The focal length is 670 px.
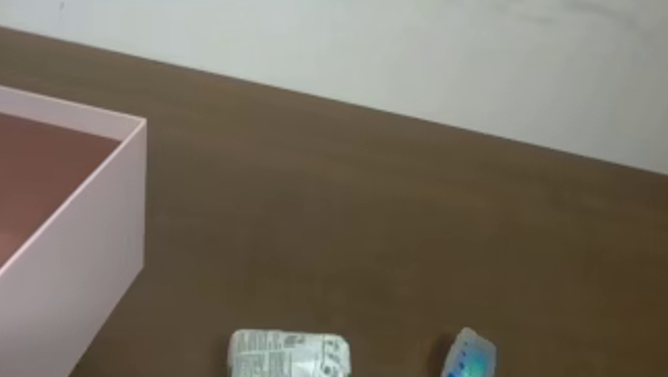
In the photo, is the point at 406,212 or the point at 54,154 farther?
the point at 406,212

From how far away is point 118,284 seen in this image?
348 mm

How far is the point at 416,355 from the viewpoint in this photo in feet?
1.177

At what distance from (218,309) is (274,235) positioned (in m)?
0.080

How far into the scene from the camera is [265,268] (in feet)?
1.312

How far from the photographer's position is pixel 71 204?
26.7 cm

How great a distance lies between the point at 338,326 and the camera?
0.368 m

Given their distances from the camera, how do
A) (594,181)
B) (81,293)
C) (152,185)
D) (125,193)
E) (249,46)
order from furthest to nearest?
1. (249,46)
2. (594,181)
3. (152,185)
4. (125,193)
5. (81,293)

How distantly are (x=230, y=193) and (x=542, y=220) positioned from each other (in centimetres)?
23.5

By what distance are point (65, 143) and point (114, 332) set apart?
0.099 meters

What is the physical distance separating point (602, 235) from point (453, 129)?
176mm

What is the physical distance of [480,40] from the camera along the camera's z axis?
587 millimetres

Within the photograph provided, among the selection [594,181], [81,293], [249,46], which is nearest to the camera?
[81,293]

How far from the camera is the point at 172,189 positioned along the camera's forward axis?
1.496ft

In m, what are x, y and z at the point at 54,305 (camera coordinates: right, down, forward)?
(-0.113, 0.047, 0.274)

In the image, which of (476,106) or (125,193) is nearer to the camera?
(125,193)

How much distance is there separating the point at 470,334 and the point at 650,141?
355 millimetres

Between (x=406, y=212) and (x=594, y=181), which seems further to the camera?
(x=594, y=181)

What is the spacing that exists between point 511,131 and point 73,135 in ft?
1.354

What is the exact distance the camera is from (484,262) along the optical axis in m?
0.446

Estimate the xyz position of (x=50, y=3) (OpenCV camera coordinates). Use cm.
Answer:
(-26.7, -17.5, 63.2)

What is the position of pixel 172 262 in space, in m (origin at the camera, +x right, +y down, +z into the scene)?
(-0.093, 0.042, 0.391)

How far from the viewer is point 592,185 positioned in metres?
0.576
